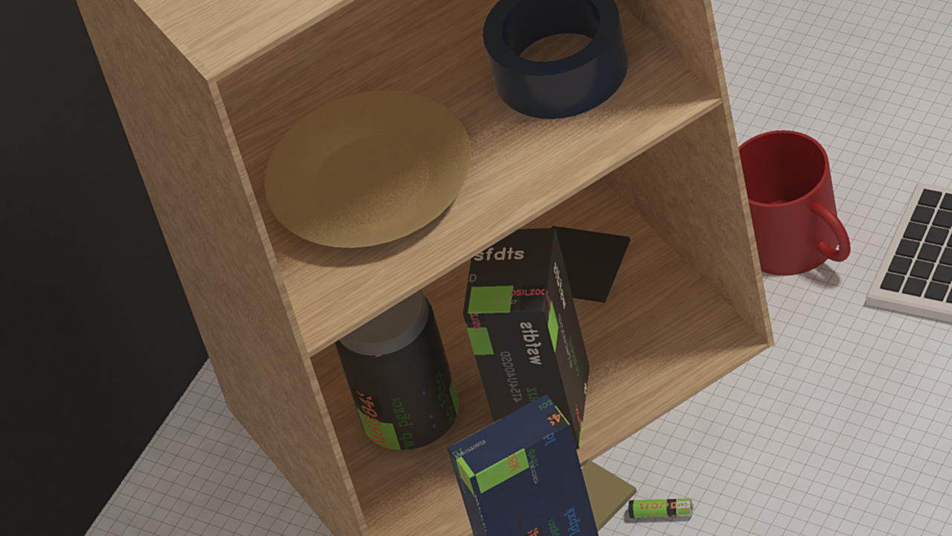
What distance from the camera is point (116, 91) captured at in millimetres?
2701

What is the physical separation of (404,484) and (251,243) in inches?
16.18

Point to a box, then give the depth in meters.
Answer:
(526, 327), 2.794 meters

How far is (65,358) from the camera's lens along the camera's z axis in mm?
3381

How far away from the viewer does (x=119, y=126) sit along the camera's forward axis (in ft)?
11.02

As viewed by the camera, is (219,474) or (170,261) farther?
(170,261)

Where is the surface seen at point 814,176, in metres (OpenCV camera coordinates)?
(0.283, -0.076, 3.007)

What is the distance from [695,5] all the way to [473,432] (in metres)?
0.46

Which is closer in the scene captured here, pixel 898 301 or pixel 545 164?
pixel 545 164

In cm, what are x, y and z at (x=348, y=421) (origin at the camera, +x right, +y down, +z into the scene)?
(-10.6, 12.7, 296.9)

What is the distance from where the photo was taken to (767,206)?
293.1 centimetres

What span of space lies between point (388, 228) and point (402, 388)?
0.23 m

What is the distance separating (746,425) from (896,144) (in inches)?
12.63

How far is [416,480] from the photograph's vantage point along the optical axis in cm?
291.5

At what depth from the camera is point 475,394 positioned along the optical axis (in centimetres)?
296.3

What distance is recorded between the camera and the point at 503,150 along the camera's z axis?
273.0 centimetres

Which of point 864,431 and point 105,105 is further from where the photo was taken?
point 105,105

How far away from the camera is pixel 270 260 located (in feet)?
8.37
